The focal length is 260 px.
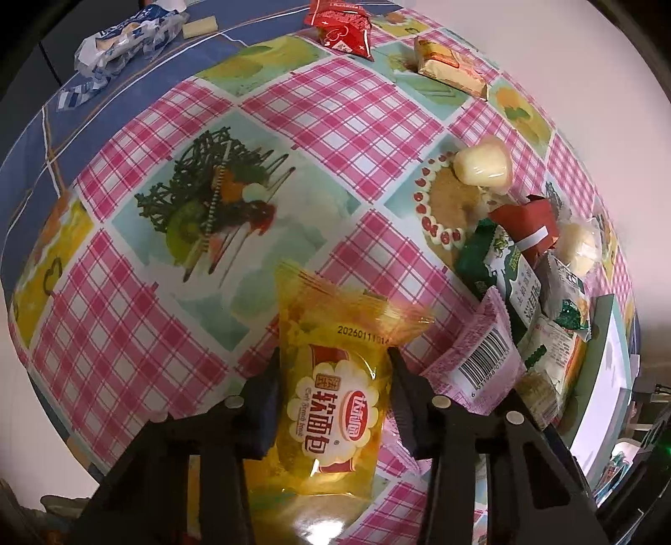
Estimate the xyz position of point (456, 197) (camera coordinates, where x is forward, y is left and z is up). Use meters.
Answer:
(0.170, -0.092, 0.067)

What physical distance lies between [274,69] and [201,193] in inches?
5.28

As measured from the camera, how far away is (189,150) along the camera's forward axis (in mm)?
131

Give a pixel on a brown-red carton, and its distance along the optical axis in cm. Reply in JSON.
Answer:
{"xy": [528, 226], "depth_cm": 15.4}

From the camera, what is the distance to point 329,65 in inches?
6.64

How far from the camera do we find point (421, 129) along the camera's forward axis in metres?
0.176

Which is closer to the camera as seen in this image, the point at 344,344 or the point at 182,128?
the point at 344,344

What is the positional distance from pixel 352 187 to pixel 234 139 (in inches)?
3.31

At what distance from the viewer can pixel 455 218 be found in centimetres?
16.7

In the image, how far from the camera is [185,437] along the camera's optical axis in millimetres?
59

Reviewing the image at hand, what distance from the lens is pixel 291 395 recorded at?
91mm

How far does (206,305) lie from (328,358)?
7.3cm

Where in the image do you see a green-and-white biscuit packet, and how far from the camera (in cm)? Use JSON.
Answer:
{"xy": [508, 268], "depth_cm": 13.9}

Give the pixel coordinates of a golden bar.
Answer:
(452, 67)

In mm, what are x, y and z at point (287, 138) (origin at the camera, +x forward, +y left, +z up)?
(147, 31, 98)

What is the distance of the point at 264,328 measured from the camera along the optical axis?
0.129 metres

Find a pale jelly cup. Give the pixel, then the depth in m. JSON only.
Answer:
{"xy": [484, 166], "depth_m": 0.149}

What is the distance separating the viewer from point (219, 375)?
0.392 feet

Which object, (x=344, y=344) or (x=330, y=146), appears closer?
(x=344, y=344)

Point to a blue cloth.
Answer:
[28, 138]

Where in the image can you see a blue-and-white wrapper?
(125,37)

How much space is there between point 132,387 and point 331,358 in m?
0.118
